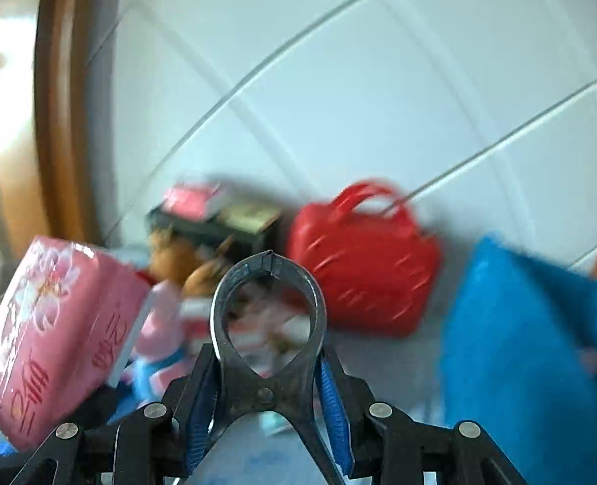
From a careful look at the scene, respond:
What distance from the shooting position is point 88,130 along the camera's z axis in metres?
0.696

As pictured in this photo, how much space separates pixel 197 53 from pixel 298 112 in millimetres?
290

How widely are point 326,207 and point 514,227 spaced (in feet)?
1.562

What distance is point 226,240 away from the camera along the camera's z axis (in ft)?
1.929

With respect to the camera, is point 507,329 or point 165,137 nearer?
point 507,329

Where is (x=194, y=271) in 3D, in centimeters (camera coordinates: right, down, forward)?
(-18.2, 5.0, 51.3)

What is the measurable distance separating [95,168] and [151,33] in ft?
1.470

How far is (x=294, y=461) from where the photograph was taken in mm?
347

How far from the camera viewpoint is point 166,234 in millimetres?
542

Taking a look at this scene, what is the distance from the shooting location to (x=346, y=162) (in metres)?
0.651

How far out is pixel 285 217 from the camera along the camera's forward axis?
0.708 meters

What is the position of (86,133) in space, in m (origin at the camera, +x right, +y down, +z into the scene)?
(-0.601, -0.336, 0.692)

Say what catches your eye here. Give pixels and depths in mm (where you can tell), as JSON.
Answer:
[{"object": "tiled wall", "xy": [348, 83], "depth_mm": 578}, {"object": "metal clamp", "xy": [269, 326]}]

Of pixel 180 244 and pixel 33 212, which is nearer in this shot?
pixel 180 244

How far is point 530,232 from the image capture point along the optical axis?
601 millimetres

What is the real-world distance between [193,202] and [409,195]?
46.4cm

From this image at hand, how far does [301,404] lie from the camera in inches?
3.94

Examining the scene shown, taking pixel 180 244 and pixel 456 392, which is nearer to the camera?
pixel 456 392
